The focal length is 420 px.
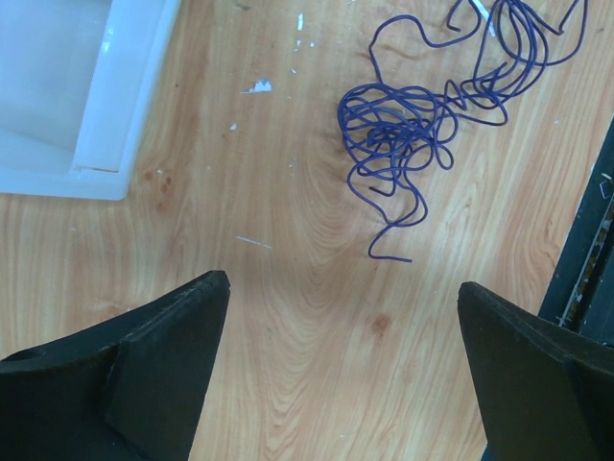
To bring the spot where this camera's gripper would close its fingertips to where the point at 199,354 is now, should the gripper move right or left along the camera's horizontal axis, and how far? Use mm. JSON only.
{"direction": "left", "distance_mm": 45}

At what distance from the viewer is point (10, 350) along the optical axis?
0.278 meters

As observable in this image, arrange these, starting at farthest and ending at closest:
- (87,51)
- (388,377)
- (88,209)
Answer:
(388,377) > (88,209) > (87,51)

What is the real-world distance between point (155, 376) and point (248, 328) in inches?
7.32

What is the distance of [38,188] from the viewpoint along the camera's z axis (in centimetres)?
19.4

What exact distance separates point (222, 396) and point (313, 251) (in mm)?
123

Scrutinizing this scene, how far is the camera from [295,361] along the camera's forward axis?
29.0cm

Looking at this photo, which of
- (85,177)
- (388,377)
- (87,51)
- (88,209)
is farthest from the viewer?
(388,377)

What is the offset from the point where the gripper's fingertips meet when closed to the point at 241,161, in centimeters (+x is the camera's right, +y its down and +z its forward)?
(-5.2, -6.1, 10.6)

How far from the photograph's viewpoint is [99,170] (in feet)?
0.696

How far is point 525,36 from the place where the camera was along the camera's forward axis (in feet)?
0.792

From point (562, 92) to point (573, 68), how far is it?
1.5 cm

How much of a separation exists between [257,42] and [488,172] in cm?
16.3

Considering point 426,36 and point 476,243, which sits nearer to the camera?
point 426,36

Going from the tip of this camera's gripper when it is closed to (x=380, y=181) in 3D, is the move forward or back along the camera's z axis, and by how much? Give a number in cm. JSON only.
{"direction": "forward", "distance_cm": 11.2}

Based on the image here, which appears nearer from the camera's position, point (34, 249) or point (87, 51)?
point (87, 51)

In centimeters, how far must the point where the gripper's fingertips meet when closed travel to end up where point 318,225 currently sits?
12.0

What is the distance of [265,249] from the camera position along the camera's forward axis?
26.9cm

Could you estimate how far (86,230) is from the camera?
0.855 ft

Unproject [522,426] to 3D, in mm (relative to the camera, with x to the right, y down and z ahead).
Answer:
(50, 45, 90)

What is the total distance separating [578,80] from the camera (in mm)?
249

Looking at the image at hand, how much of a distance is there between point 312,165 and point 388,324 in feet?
0.400

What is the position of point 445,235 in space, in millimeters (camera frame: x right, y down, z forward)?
(93, 4, 271)

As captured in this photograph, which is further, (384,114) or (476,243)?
(476,243)

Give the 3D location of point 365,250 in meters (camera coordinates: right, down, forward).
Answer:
(0.039, 0.013, 0.272)

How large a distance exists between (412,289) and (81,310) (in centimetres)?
21.5

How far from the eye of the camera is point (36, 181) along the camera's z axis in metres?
0.193
